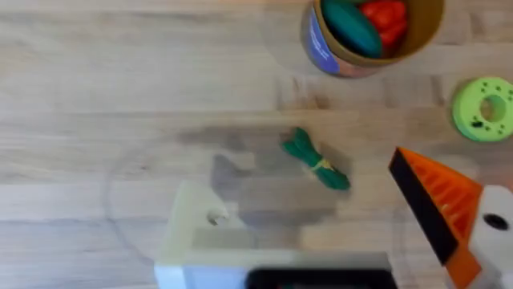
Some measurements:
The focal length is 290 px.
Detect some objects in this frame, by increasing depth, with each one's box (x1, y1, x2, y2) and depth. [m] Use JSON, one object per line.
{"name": "green plastic object", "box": [321, 0, 382, 58], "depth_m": 0.309}
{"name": "cardboard canister", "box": [305, 0, 445, 78], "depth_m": 0.336}
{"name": "red plastic object", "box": [360, 0, 408, 47], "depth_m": 0.344}
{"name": "green string bundle", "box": [281, 128, 350, 190], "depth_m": 0.372}
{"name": "green plastic object", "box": [452, 77, 513, 142], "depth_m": 0.392}

